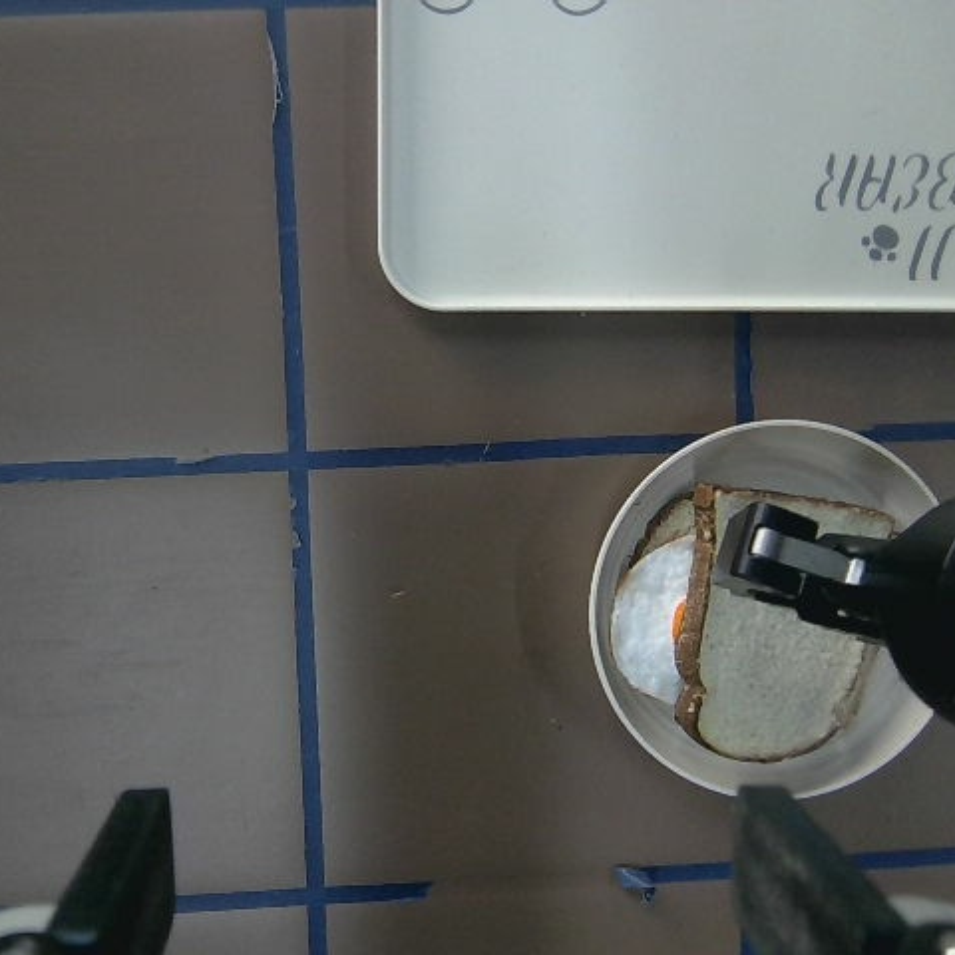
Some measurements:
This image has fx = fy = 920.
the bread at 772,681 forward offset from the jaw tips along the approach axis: 12.0 in
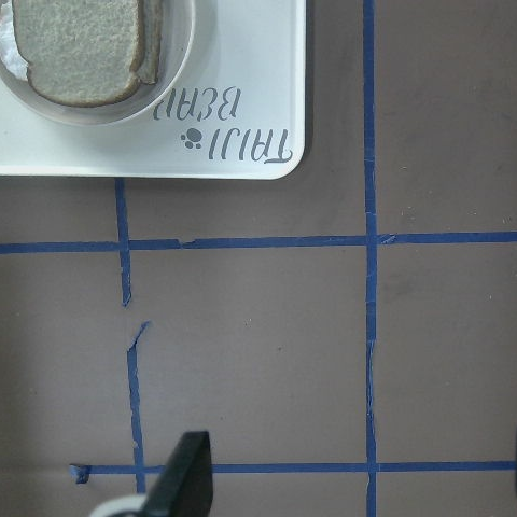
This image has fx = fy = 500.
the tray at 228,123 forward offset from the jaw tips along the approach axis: 13.1 in
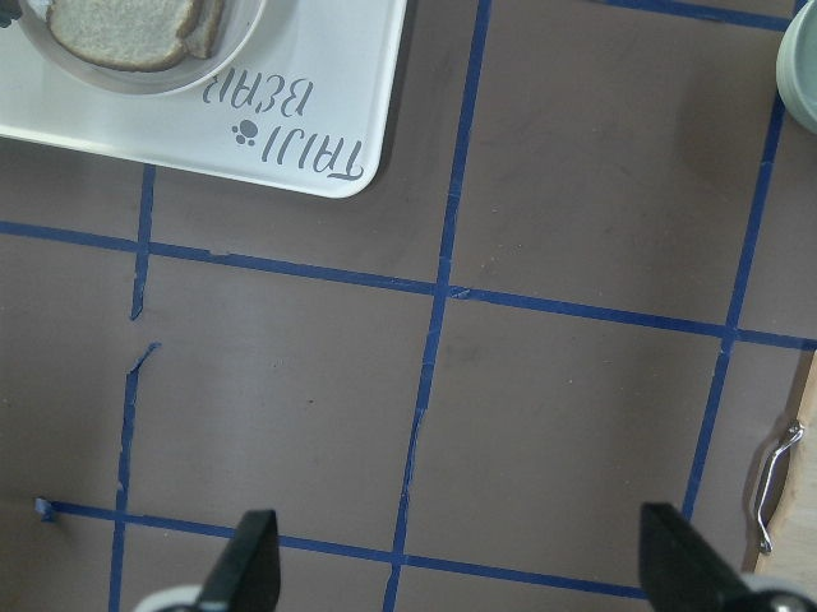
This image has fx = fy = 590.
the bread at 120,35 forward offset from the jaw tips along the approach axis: 11.2 in
